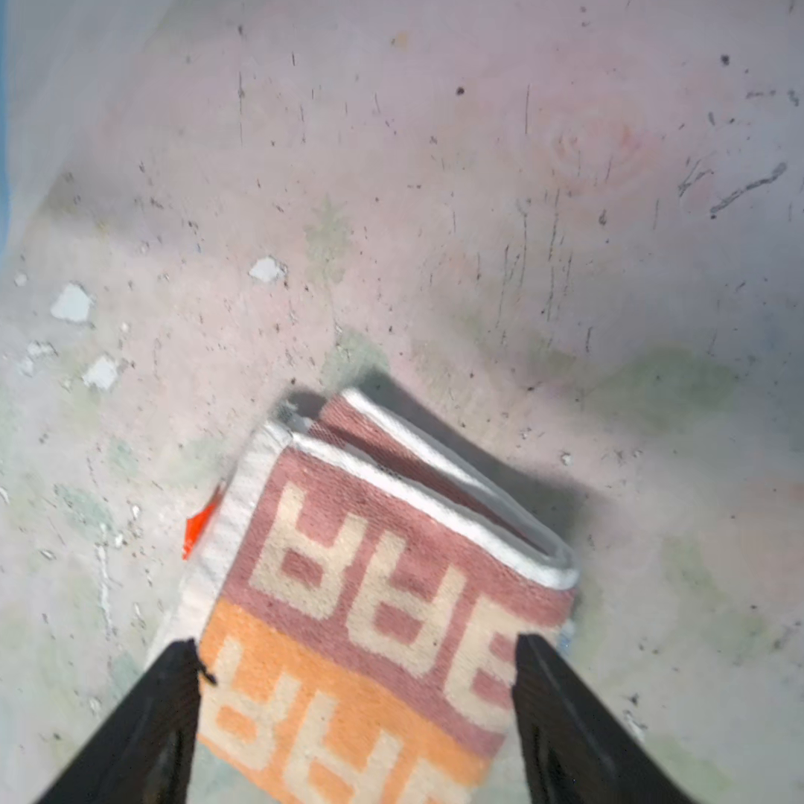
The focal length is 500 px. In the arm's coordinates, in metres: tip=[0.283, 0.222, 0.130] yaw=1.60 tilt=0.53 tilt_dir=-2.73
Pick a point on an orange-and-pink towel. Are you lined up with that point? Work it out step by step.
Orange-and-pink towel: at (372, 572)
Where the gripper would land: (401, 518)
Error right in the image ≈ -0.011 m
Error up in the image ≈ -0.020 m
Image right, in the arm's axes = (cos(yaw), sin(yaw)) = (cos(1.60), sin(1.60)) = (-0.029, 1.000)
Image up, in the arm's axes = (-sin(yaw), cos(yaw)) = (-1.000, -0.029)
Move = error right × image right + error up × image up = -0.011 × (-0.029, 1.000) + (-0.020) × (-1.000, -0.029) = (0.020, -0.010) m
Goal = tip + move = (0.283, 0.222) + (0.020, -0.010) = (0.303, 0.212) m
Distance to move = √(0.020² + (-0.010)²) = 0.022 m
Lined up (within 0.02 m)? 0.022 ≥ 0.02, so no
